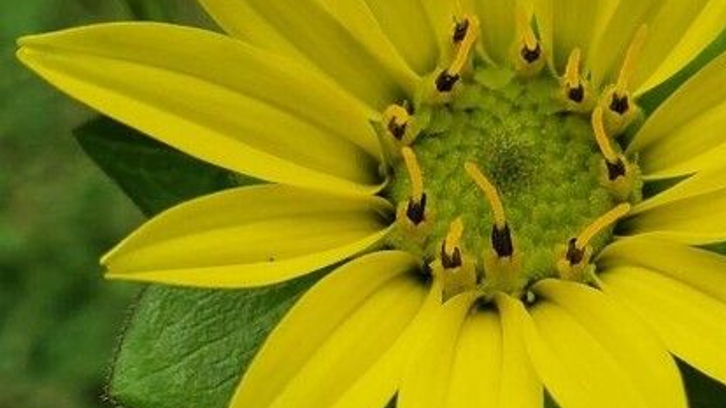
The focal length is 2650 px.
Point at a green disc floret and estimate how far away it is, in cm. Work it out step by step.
Pixel: (512, 163)
Edges: (393, 161), (609, 188)
Size in pixels = sqrt((609 - 393)^2 + (188 - 161)^2) = 218 px
True size ≈ 1.4 cm
Distance from the camera = focal length * true size / size in pixels = 2650 * 1.4 / 218 = 17.0 cm
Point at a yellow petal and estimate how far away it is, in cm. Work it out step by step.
Pixel: (214, 100)
Edges: (28, 37), (376, 163)
Size in pixels = sqrt((376 - 28)^2 + (163 - 37)^2) = 370 px
True size ≈ 2.1 cm
Distance from the camera = focal length * true size / size in pixels = 2650 * 2.1 / 370 = 15.0 cm
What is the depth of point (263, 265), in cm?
14.7
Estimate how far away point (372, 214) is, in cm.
16.1
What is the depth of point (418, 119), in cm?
16.7
